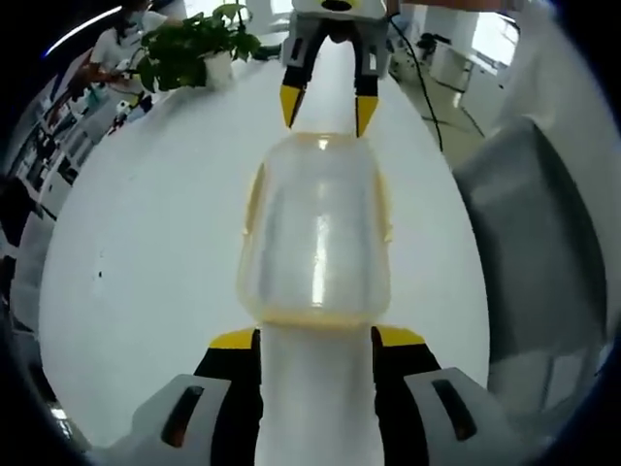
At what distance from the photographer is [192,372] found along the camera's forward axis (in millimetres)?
157

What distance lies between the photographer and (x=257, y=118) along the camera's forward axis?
33.8 centimetres

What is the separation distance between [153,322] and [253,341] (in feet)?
0.661

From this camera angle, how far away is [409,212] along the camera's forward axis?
0.799ft

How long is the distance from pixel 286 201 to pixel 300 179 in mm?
35

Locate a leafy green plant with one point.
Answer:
(189,45)

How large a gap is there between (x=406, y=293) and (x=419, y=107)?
2.510 m

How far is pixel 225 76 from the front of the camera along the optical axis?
1.315 feet

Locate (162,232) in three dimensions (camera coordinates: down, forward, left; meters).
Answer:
(-0.002, 0.233, 0.216)

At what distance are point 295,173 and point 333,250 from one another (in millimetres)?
111

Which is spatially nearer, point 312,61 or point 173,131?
point 312,61

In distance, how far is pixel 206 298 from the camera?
7.73 inches

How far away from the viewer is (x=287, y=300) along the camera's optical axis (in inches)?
7.14

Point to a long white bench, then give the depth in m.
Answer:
[146,262], 0.212 m

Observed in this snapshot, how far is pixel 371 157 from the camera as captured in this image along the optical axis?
285mm

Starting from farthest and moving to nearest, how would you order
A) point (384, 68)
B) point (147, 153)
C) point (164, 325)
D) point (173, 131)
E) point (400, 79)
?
point (400, 79), point (173, 131), point (147, 153), point (164, 325), point (384, 68)

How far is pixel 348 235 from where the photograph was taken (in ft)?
0.679

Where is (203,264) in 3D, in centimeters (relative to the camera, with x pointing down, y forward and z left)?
(3.6, 21.4, 13.1)

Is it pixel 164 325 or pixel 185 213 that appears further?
pixel 185 213
